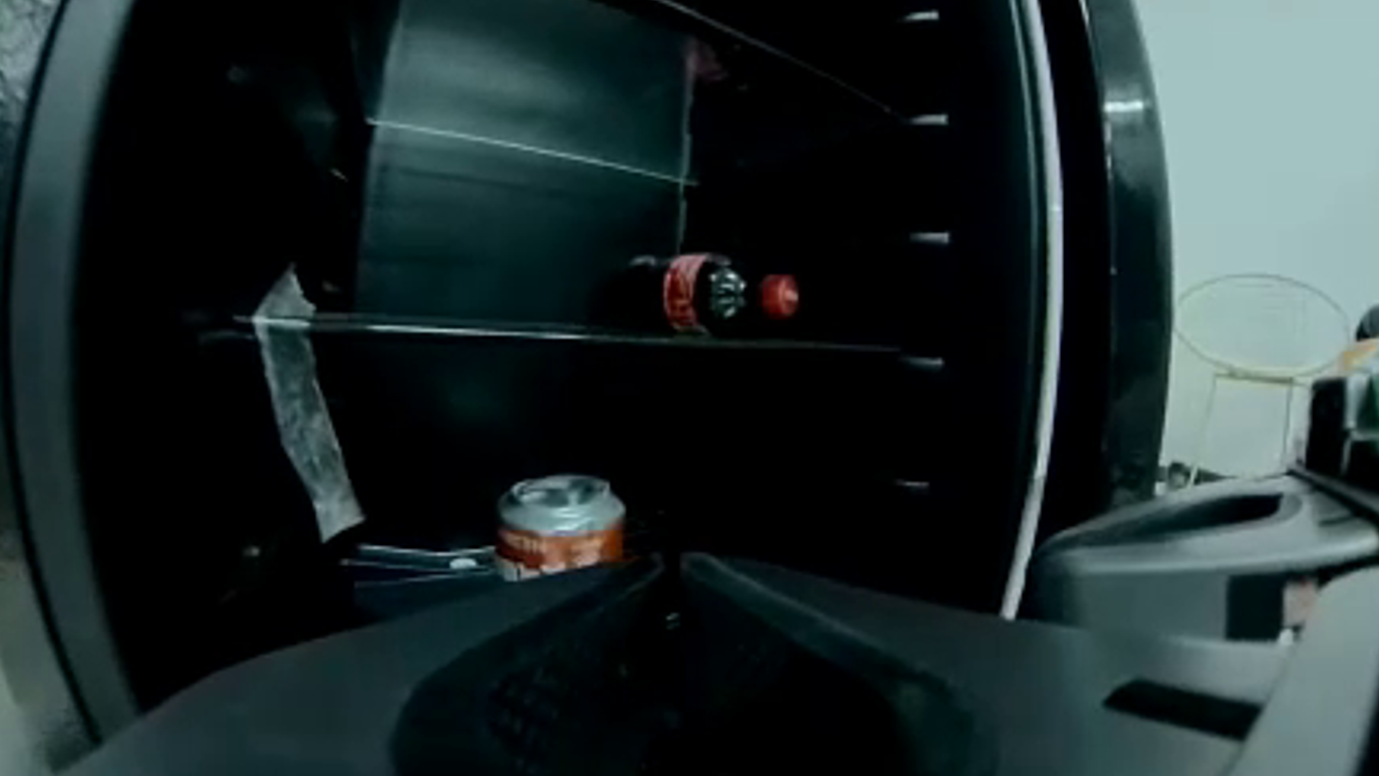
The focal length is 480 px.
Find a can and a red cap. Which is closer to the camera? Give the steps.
Can: at (560, 528), depth ≈ 20.9 cm
Red cap: at (783, 295), depth ≈ 31.9 cm
Comparison: 20.9 < 31.9
Closer: can
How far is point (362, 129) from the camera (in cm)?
30.3
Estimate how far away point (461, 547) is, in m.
0.362
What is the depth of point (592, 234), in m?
0.409
